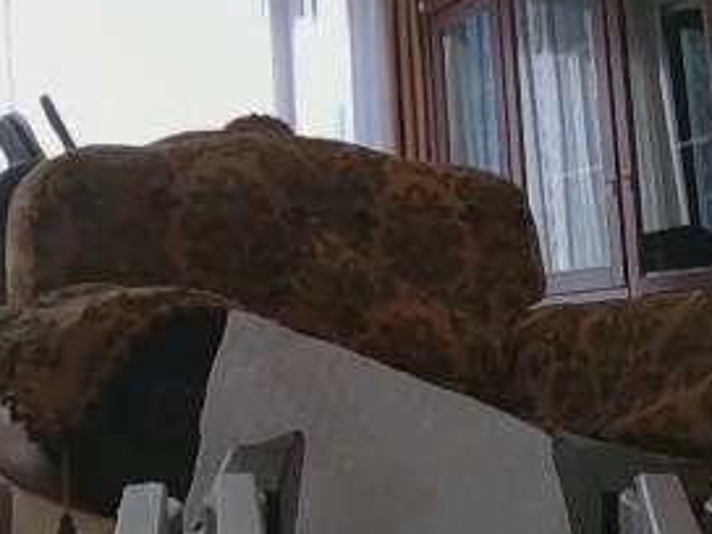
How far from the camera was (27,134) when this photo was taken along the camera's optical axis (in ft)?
8.22

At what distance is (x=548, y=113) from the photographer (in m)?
3.35

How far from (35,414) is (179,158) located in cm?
81.5

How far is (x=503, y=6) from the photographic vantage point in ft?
11.36

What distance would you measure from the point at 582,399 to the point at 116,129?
2247mm

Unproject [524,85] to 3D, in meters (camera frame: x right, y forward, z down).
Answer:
(0.573, 3.427, -0.617)

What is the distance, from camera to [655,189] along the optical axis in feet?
9.68

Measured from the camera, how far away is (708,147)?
109.42 inches

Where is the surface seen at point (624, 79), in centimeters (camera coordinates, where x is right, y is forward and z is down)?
(79.7, 299.2, -55.6)

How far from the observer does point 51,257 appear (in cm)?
147.4

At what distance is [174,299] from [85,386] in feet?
0.34

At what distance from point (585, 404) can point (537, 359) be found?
0.15m

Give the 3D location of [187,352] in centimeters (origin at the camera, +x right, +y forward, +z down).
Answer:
(-14.8, 90.8, 7.4)

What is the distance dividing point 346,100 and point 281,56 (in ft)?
1.00

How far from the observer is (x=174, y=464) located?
92.6cm

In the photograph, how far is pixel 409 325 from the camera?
160.5 cm

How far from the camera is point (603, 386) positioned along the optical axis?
61.60 inches
